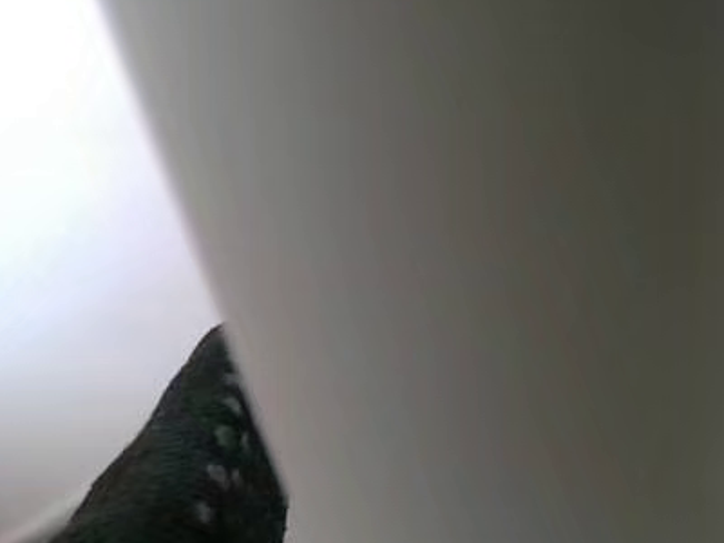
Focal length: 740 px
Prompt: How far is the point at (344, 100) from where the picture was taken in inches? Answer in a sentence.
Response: The photo places the point at (344, 100) at a depth of 2.9 inches.

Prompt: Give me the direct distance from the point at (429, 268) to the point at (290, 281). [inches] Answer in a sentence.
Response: The segment joining the point at (429, 268) and the point at (290, 281) has a length of 1.0 inches.

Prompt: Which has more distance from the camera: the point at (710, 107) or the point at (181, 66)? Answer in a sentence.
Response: Of the two, the point at (181, 66) and the point at (710, 107), the farther is the point at (181, 66).

